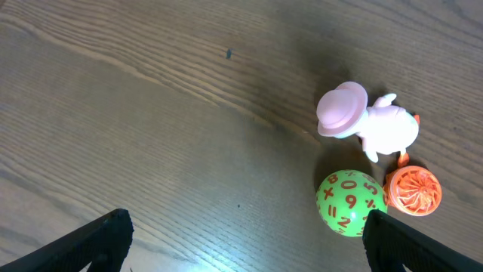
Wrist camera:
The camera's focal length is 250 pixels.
Query: In terms of horizontal position, does the green numbered ball sit left of the gripper? Write 1 for yes and 0 for no.
Result: 0
Query: Is the gripper located left or right of the pink toy in the camera view?
Result: Left
Query: Answer up or down. In the frame, which way is the green numbered ball from the pink toy?
Result: Down
